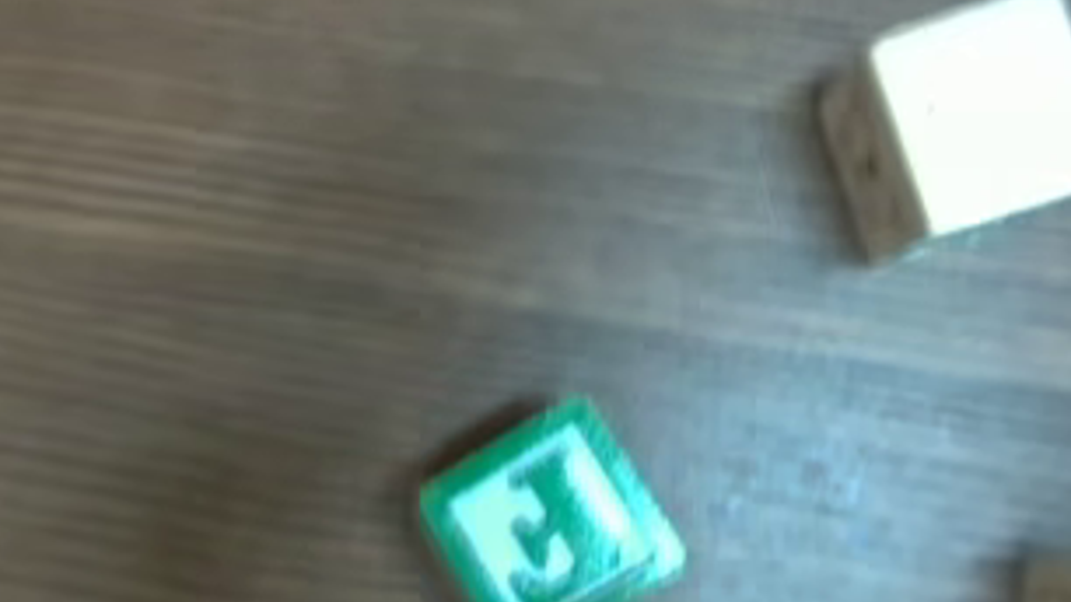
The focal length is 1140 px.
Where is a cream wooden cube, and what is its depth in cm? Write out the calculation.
Location: (967, 127)
Edges: (929, 18), (995, 217)
Size in pixels = sqrt((995 - 929)^2 + (217 - 18)^2) = 210 px
Real size ≈ 3.2 cm
Depth = focal length * real size / size in pixels = 1140 * 3.2 / 210 = 17.4 cm
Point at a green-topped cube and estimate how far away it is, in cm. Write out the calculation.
Location: (554, 540)
Edges: (461, 584), (638, 478)
Size in pixels = sqrt((638 - 461)^2 + (584 - 478)^2) = 206 px
Real size ≈ 3.1 cm
Depth = focal length * real size / size in pixels = 1140 * 3.1 / 206 = 17.2 cm
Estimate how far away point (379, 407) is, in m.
0.20
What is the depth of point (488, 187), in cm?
20.5
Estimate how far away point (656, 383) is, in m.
0.20
